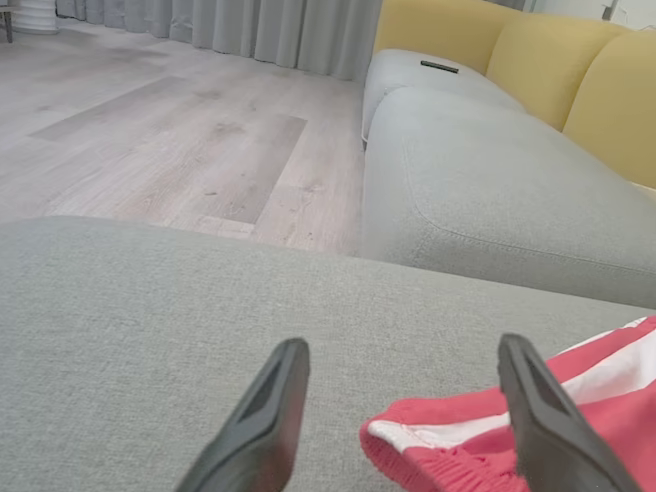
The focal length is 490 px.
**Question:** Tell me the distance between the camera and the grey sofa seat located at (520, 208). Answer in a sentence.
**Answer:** In camera coordinates, the grey sofa seat located at (520, 208) has a depth of 68.2 centimeters.

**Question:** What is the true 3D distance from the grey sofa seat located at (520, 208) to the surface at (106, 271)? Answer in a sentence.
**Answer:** The 3D distance between the grey sofa seat located at (520, 208) and the surface at (106, 271) comes to 53.9 centimeters.

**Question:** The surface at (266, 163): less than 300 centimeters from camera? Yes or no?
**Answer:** yes

